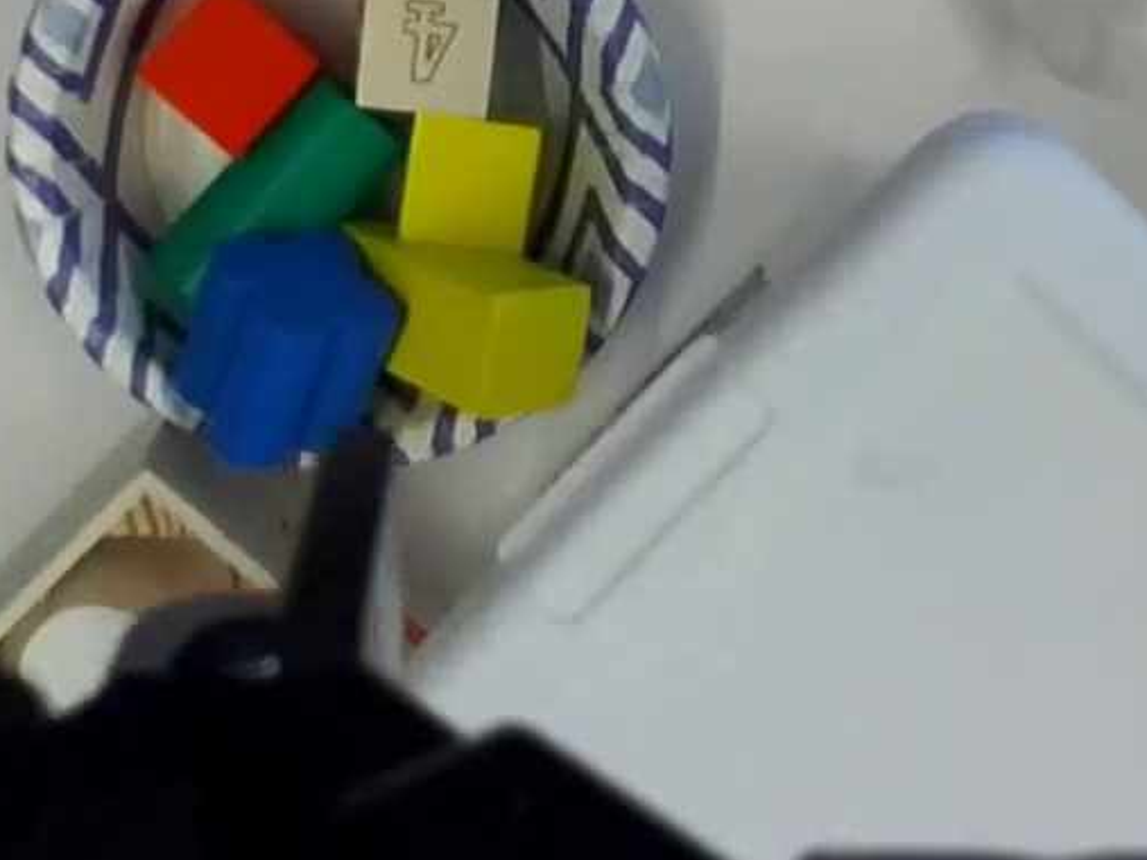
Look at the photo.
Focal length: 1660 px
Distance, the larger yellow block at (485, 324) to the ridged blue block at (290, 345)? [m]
They're about 0.045 m apart.
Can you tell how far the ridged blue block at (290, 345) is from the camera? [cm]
About 38.4 cm from the camera.
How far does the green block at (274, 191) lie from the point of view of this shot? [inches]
It's about 15.7 in away.
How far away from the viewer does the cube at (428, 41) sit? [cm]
I'd estimate 39.6 cm.
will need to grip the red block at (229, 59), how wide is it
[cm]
3.4 cm
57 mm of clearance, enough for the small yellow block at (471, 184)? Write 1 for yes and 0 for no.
1
